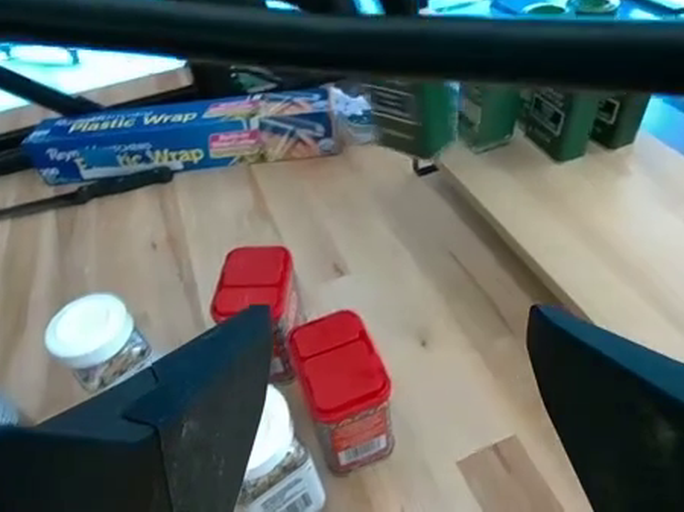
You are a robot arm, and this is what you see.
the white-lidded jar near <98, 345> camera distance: 269mm
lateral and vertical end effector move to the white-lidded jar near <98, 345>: 153mm left, 92mm down
